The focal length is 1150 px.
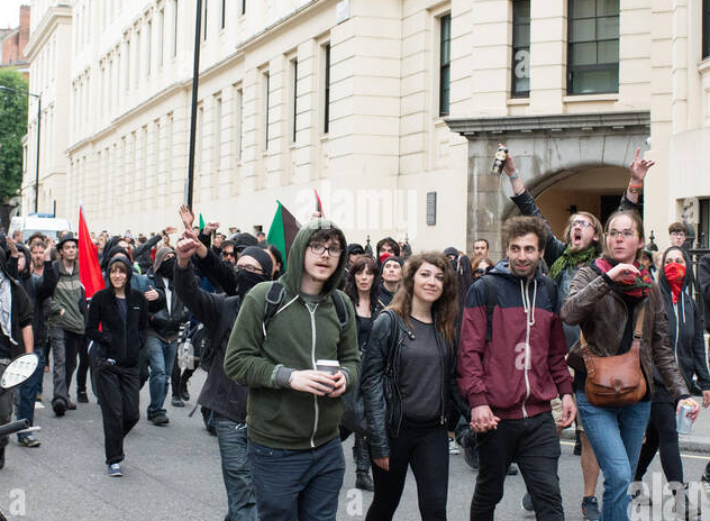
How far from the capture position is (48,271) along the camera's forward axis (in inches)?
531

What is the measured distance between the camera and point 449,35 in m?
24.5

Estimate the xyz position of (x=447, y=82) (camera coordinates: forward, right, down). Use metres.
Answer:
(24.75, 2.00, -3.84)

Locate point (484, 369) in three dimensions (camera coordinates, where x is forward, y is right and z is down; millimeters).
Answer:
(5841, 660, 558)

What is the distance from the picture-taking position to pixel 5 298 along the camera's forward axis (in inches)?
382

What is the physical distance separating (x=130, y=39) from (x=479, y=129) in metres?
34.4

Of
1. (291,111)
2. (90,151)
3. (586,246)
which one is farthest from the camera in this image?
(90,151)

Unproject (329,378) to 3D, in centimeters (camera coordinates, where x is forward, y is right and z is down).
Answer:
(481, -11, 50)

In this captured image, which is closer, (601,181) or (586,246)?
(586,246)

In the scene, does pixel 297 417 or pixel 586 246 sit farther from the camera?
pixel 586 246

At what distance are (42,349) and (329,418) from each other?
30.4 ft

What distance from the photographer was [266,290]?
16.7 ft

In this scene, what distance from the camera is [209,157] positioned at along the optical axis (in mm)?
39173

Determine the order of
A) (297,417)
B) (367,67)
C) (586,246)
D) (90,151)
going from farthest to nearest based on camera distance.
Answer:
(90,151)
(367,67)
(586,246)
(297,417)

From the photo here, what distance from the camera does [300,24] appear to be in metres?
30.1

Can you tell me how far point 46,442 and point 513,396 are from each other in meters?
6.57

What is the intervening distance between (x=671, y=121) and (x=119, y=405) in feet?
38.0

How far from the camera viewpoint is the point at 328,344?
16.7 ft

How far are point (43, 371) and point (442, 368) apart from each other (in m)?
10.3

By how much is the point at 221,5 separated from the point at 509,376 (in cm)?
3376

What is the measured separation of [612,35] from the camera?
20.6 m

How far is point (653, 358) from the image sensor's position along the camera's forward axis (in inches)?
265
